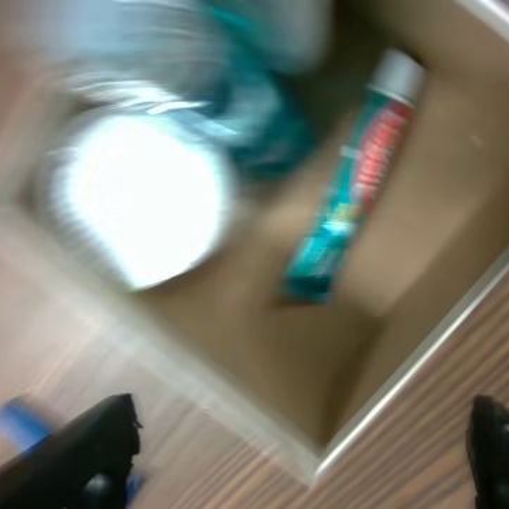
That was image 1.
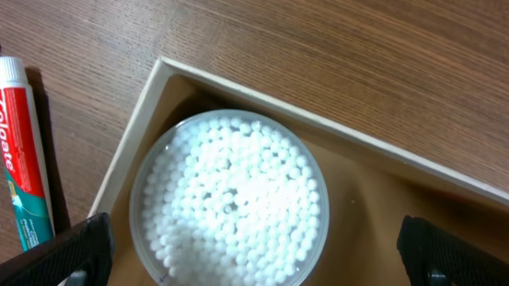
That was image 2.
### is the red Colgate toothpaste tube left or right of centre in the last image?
left

